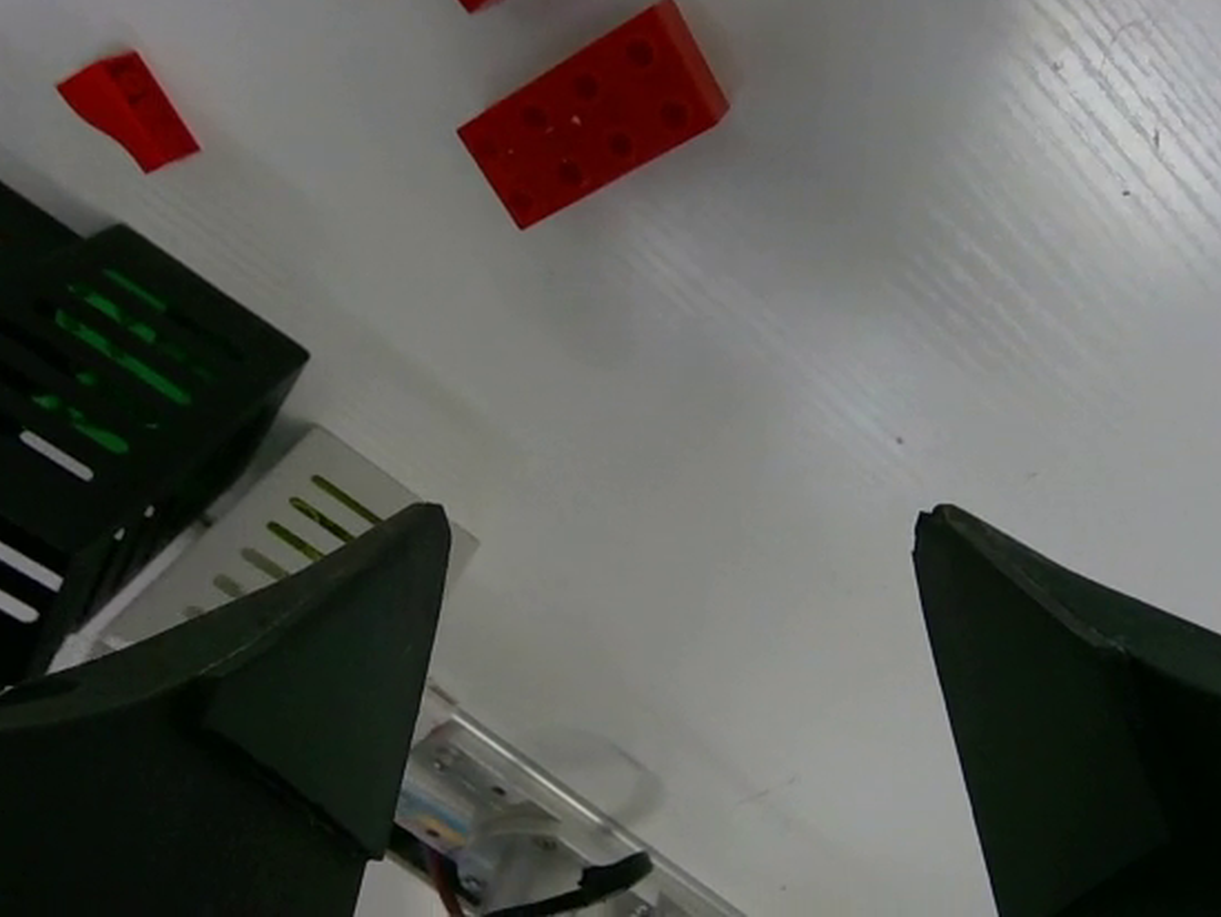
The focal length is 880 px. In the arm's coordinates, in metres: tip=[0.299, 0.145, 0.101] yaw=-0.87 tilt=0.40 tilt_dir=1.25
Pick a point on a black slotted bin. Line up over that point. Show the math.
Black slotted bin: pixel (129, 385)
Going straight down, the gripper lands at: (770, 267)
Offset right in the image ~ -0.180 m
Offset up in the image ~ -0.029 m
Image right, in the arm's axes = (cos(yaw), sin(yaw)) = (cos(-0.87), sin(-0.87)) = (0.645, -0.764)
Image up, in the arm's axes = (-sin(yaw), cos(yaw)) = (0.764, 0.645)
Move = offset right * image right + offset up * image up = -0.180 * (0.645, -0.764) + (-0.029) * (0.764, 0.645) = (-0.138, 0.119) m
New position = tip + move = (0.299, 0.145) + (-0.138, 0.119) = (0.161, 0.264) m
Length of the move = sqrt((-0.138)**2 + 0.119**2) = 0.182 m
Already lined up (within 0.02 m)? 0.182 >= 0.02, so no
